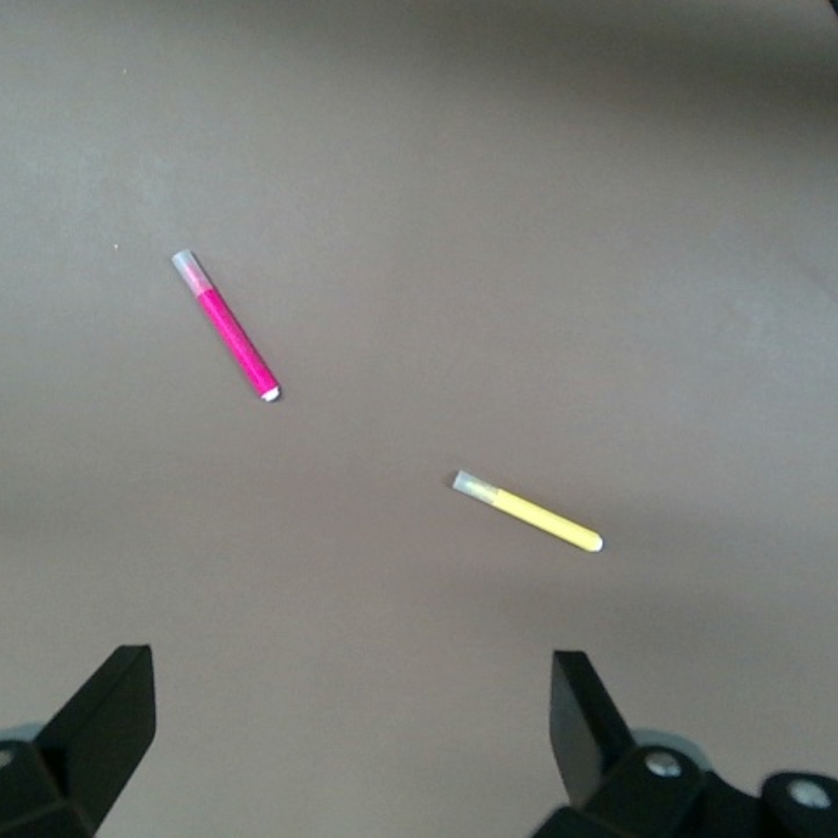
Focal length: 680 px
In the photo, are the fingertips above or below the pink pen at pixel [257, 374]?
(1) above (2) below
(2)
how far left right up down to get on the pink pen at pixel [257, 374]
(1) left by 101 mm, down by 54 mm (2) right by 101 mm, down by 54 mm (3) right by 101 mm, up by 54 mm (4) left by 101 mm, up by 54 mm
(4)
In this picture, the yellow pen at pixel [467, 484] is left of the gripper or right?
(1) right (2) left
(1)
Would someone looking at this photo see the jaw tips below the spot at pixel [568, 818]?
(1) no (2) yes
(1)
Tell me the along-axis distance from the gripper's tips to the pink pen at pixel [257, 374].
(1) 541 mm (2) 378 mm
(2)
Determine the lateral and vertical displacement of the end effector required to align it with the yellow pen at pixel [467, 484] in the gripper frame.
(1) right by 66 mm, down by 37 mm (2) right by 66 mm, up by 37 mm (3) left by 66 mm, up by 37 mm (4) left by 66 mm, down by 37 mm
(1)
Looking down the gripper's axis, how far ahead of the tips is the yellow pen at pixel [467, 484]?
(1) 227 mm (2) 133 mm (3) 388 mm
(3)
